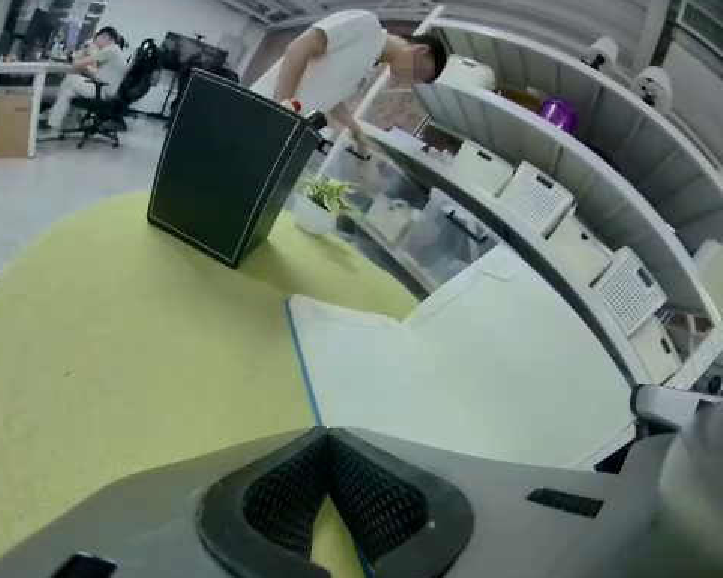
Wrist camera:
Of the spot at pixel (243, 218) and the spot at pixel (293, 293), the more distant from the viewpoint is the spot at pixel (293, 293).
Seen from the camera, the spot at pixel (384, 233) lies at a depth of 108.6 centimeters.
From the look of it, the spot at pixel (497, 240) is 76.9 centimeters from the camera.
Measured from the camera, the spot at pixel (438, 143) is 160.5 centimeters away.
The estimated depth of the spot at pixel (419, 164) from the camera is 110.8 centimeters.
Measured from the camera, the spot at pixel (161, 368) is 7.6 centimeters away.
Measured in 3D, the distance from the spot at pixel (243, 218) to the spot at pixel (293, 293) is 7.7 centimeters.
